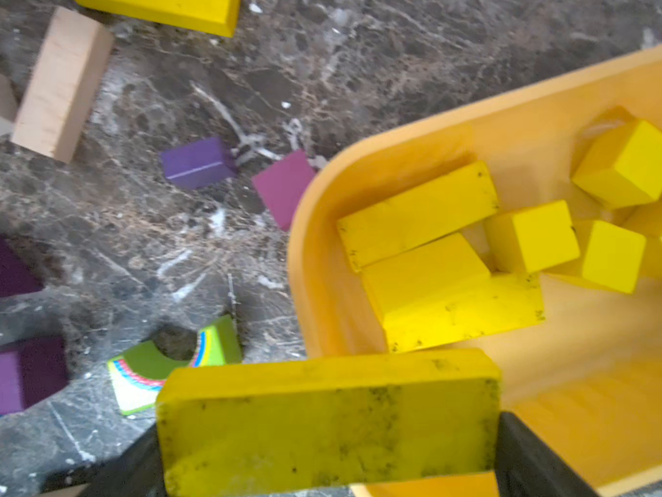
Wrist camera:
Input: Work out how far pixel (230, 13) is from the long yellow bar seen at (324, 402).
(A) 19.8 cm
(B) 37.9 cm
(C) 5.4 cm
(D) 10.3 cm
Output: (A)
Input: Find the depth of the long yellow bar seen at (324, 402).
(A) 42.7 cm
(B) 14.4 cm
(C) 8.4 cm
(D) 24.8 cm
Output: (C)
Input: Compare the depth of pixel (122, 56) and pixel (413, 151); which is closer to the camera?
(A) pixel (122, 56)
(B) pixel (413, 151)
Output: (B)
Input: Pixel (24, 309): how much farther than pixel (315, 375)?
(A) 10.6 cm
(B) 5.1 cm
(C) 7.4 cm
(D) 15.3 cm
Output: (A)
Input: From where this photo was taken, how far away is pixel (49, 455)?
(A) 28.4 cm
(B) 19.6 cm
Output: (B)
Input: distance camera pixel (540, 255)
(A) 16.8 cm
(B) 36.1 cm
Output: (A)
